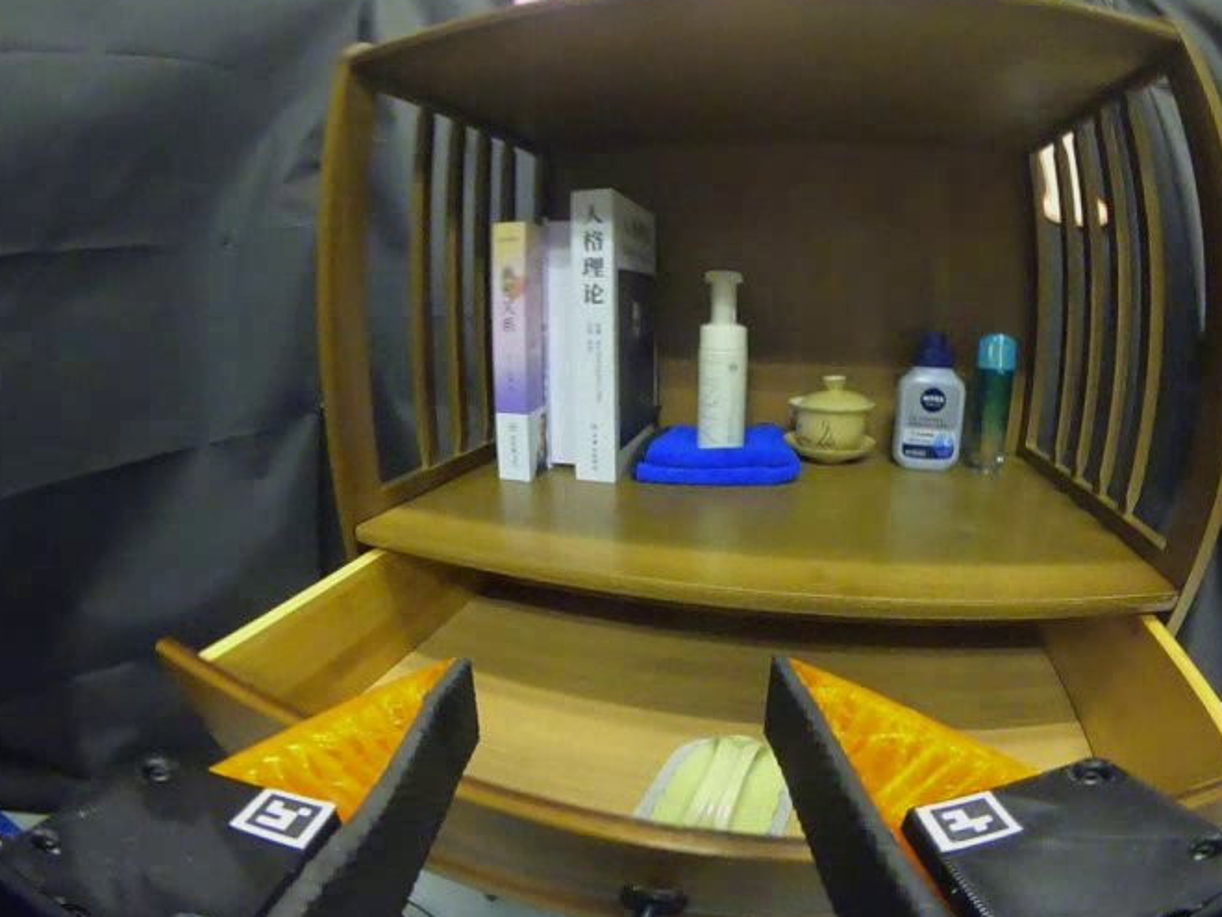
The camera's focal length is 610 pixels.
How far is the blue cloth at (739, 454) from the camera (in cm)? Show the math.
Physical size ≈ 12.4 cm
Edge pixels: (643, 454), (795, 454)
Size in the image = 795 - 643 = 152 px
Depth = focal length × physical size / size in the image = 610 × 12.4 / 152 = 49.8 cm
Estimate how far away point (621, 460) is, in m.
0.51
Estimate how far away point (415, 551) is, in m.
0.36
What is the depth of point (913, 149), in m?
0.52
